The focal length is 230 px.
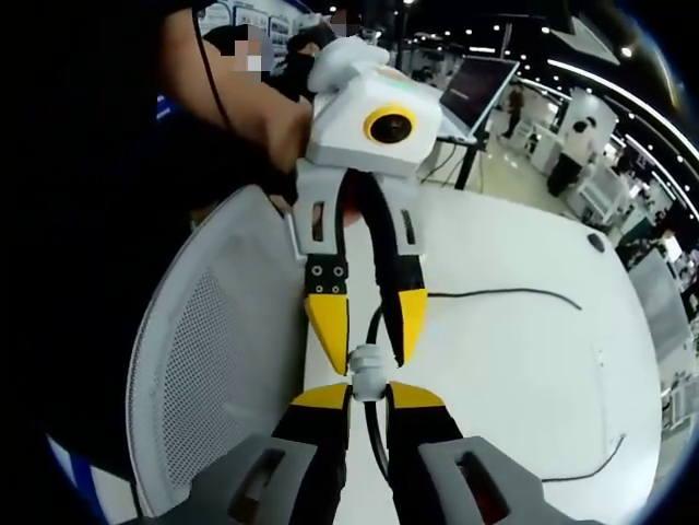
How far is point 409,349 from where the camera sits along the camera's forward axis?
5.30 inches

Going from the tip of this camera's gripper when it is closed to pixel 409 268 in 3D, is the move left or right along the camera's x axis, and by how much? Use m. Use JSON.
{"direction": "right", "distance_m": 0.026}

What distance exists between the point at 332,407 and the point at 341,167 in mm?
132

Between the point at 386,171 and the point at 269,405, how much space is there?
0.273 m

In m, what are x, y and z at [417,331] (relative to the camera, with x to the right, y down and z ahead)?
(0.036, 0.038, 0.137)

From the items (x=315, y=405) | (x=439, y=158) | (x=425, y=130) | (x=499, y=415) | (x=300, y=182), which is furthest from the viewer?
(x=439, y=158)

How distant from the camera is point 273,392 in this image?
0.791 feet

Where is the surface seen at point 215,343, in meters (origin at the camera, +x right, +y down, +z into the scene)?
(-0.146, 0.073, 0.193)

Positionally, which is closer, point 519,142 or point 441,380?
point 441,380

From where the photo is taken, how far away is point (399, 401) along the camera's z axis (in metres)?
0.086

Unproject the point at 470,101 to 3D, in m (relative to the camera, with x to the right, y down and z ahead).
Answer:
(0.275, -0.423, 0.410)

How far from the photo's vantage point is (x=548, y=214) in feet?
1.849

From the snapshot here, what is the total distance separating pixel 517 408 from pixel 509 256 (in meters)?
0.309

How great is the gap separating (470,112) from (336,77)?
512 millimetres

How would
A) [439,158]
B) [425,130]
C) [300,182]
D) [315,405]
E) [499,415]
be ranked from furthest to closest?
[439,158] → [499,415] → [300,182] → [425,130] → [315,405]

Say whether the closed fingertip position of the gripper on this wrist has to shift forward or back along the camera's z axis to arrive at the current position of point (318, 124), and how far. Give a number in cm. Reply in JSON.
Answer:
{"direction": "back", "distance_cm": 2.4}

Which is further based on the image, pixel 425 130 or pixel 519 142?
pixel 519 142

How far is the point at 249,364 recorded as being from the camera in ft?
0.744

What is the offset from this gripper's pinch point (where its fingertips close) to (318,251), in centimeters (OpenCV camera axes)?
(-2.7, -7.3, 0.1)

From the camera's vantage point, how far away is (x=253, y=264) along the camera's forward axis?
25.8 cm

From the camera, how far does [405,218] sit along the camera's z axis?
0.147 m

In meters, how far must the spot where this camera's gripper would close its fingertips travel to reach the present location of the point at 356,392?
0.017

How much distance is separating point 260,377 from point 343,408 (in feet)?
0.668

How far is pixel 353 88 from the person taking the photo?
0.082m

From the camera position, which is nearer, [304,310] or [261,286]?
[261,286]

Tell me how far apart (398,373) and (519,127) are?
4.892m

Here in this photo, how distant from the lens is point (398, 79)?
91mm
